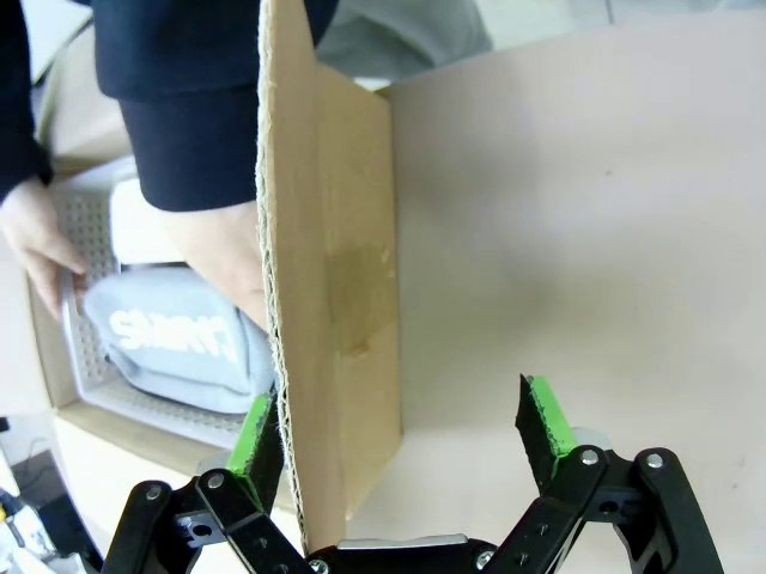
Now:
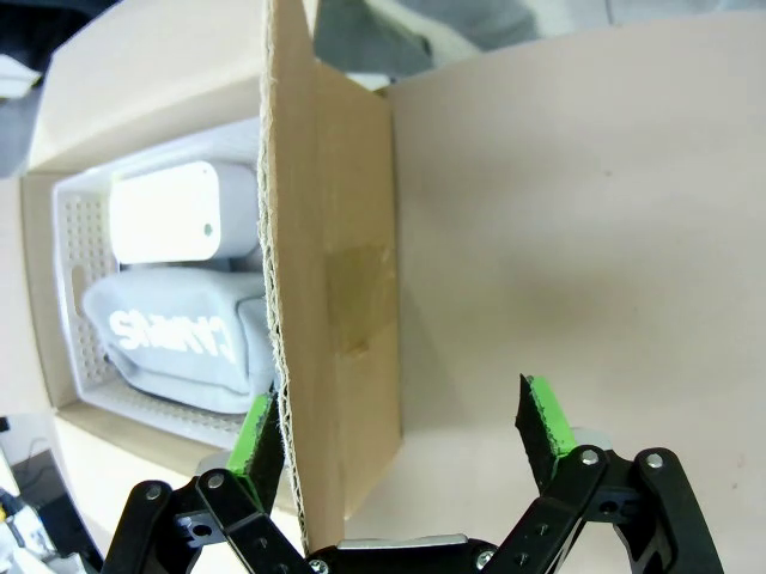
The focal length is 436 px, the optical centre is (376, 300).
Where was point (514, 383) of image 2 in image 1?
[513, 383]
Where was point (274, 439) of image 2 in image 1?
[274, 440]
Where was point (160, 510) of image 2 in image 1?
on the gripper
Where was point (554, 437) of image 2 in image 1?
on the gripper
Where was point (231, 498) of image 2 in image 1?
on the gripper
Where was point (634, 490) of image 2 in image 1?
on the gripper
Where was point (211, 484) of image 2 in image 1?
on the gripper
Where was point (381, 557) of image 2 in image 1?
on the gripper
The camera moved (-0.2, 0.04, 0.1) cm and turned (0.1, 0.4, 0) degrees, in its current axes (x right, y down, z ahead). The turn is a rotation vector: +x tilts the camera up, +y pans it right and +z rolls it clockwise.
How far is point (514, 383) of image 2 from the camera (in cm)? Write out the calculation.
Same point in image 1: (513, 383)
Lens distortion: small
Corrected for the turn = (513, 383) rotated by (-0.1, -0.4, 0) degrees = (510, 384)
Shift in x = 510 - 514 = -4 px, too small to triangulate
Depth by eye ≈ 26.0 cm
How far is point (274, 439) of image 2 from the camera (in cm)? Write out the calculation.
Same point in image 1: (274, 440)
Lens distortion: small
Corrected for the turn = (274, 440) rotated by (-0.1, -0.4, 0) degrees = (271, 441)
Shift in x = 271 - 274 = -3 px, too small to triangulate
Depth by eye ≈ 12.8 cm
